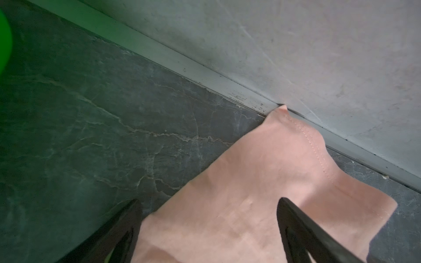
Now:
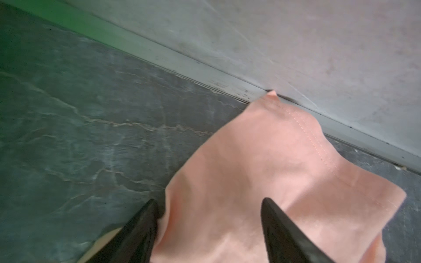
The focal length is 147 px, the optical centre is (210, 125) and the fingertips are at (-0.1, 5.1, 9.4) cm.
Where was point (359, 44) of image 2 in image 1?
[368, 78]
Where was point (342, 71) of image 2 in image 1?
[349, 96]
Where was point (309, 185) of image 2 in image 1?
[313, 193]
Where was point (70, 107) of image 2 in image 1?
[115, 117]
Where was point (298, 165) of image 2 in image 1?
[305, 175]
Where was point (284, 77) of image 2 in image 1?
[298, 95]
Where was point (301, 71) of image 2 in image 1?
[314, 92]
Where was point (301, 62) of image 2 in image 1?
[316, 86]
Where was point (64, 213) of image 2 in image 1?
[111, 218]
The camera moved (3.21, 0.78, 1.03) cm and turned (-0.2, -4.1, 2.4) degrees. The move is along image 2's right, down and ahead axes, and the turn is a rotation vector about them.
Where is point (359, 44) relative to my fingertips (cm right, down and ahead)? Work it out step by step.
In image 1: (368, 78)
Lens distortion: small
With the camera's turn undone = (368, 78) rotated by (0.2, 4.1, -2.4) degrees = (390, 66)
Parallax in x = 390 - 359 = 31 px
Pixels from centre = 390 - 210 = 180 px
Depth = (focal length * move right - pixels from centre * move ahead) / parallax = (147 * 3.21 - 180 * 1.03) / 31 = (471.87 - 185.4) / 31 = 286.47 / 31 = 9.2 cm
Right of the camera ~ 9.4 cm
Down from the camera ~ -4.7 cm
Offset = (right, down, depth) - fingertips = (9.4, -4.7, 9.2) - (-0.1, 5.1, 9.4) = (9.5, -9.8, -0.2) cm
Would the fingertips close on that exact spot? no
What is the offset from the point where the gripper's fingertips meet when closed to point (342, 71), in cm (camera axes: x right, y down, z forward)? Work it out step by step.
In image 1: (349, 96)
Lens distortion: small
With the camera's turn undone = (349, 96) rotated by (0.2, 4.1, -2.4) degrees = (369, 87)
Parallax in x = 369 - 342 = 27 px
Pixels from centre = 369 - 210 = 159 px
Depth = (focal length * move right - pixels from centre * move ahead) / parallax = (147 * 3.21 - 159 * 1.03) / 27 = (471.87 - 163.77) / 27 = 308.1 / 27 = 11.4 cm
Right of the camera ~ 10.3 cm
Down from the camera ~ -3.9 cm
Offset = (right, down, depth) - fingertips = (10.3, -3.9, 11.4) - (-0.1, 5.1, 9.4) = (10.4, -9.0, 2.0) cm
Would the fingertips close on that exact spot? no
